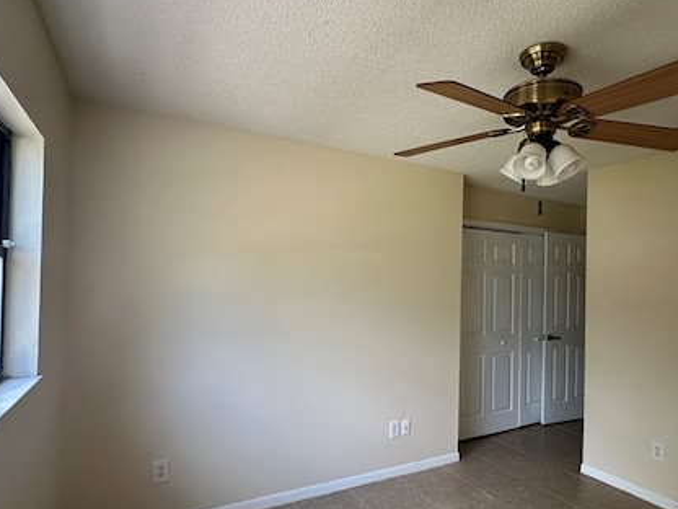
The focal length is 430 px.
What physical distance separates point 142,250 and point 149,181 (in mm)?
368

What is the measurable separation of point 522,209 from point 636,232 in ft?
4.17

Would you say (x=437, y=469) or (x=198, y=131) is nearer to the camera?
(x=198, y=131)

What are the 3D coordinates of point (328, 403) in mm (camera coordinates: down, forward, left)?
(995, 2809, 51)

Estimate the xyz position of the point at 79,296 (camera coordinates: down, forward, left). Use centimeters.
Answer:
(22, 231, 126)

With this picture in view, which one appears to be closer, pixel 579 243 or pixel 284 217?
pixel 284 217

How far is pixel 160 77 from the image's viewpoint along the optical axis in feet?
6.82

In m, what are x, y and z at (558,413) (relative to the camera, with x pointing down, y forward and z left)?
(1.62, 3.99, -2.24)

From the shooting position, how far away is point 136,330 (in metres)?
2.40

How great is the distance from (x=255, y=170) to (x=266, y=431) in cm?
159

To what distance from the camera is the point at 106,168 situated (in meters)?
2.39

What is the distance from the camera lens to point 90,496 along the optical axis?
7.53 ft

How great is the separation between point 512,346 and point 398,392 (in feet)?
4.80

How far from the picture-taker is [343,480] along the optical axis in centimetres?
281

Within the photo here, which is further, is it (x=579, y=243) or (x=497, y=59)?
(x=579, y=243)

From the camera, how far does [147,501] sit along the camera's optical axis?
2387mm

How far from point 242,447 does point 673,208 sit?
10.0ft

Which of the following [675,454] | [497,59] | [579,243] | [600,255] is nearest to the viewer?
[497,59]

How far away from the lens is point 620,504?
2416 millimetres

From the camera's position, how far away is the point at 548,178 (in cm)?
152

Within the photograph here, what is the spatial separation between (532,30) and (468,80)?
1.29 feet

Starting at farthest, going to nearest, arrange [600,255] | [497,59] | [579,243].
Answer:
1. [579,243]
2. [600,255]
3. [497,59]

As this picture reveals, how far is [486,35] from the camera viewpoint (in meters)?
1.53
